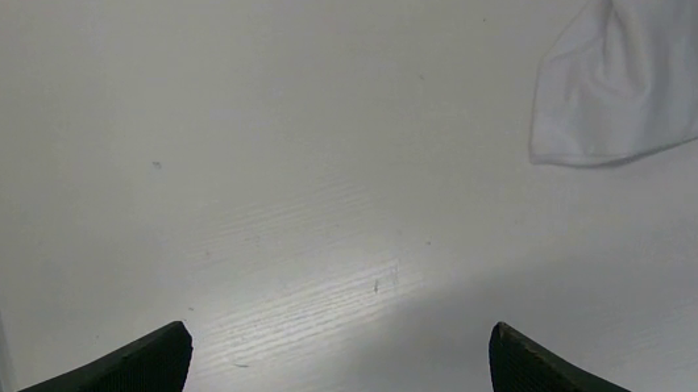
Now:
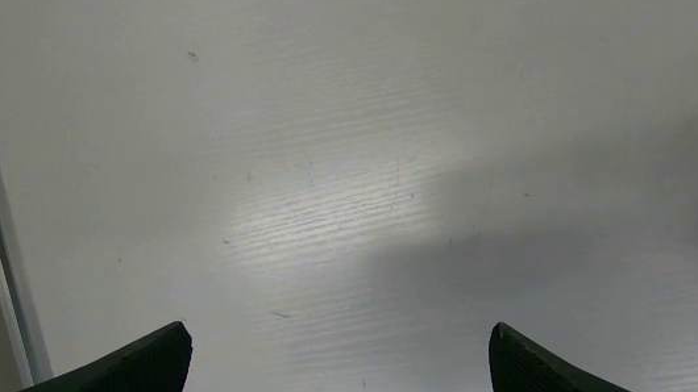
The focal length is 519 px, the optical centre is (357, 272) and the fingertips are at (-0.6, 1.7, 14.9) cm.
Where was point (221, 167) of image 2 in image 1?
[184, 251]
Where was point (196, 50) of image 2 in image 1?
[161, 159]
